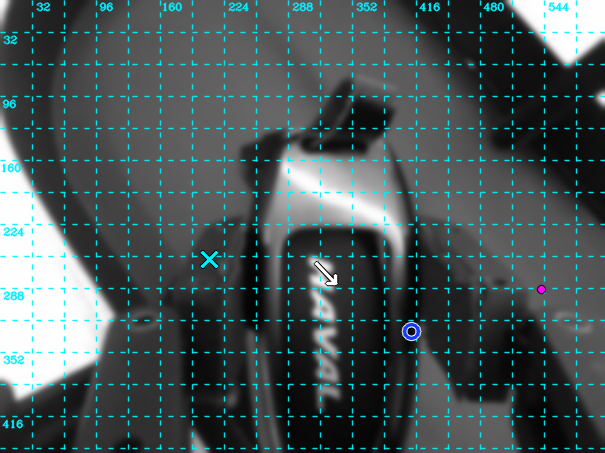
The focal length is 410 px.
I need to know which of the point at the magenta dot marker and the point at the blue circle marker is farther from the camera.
the point at the magenta dot marker
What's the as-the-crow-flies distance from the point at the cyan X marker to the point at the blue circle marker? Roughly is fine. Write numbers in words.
forty-two millimetres
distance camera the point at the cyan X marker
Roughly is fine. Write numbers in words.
seventy-five millimetres
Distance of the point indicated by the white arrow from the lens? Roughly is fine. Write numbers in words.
eighty-two millimetres
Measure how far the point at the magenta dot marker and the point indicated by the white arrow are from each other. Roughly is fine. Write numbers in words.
one hundred one millimetres
